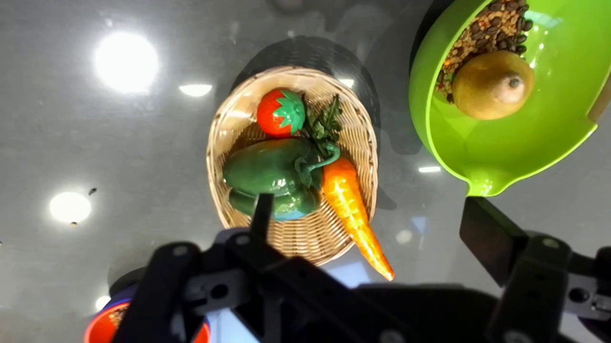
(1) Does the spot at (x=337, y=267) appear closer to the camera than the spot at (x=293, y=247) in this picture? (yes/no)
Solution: No
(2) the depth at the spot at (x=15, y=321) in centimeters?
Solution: 43
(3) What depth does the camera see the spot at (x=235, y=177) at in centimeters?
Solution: 32
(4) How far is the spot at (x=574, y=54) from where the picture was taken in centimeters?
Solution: 34
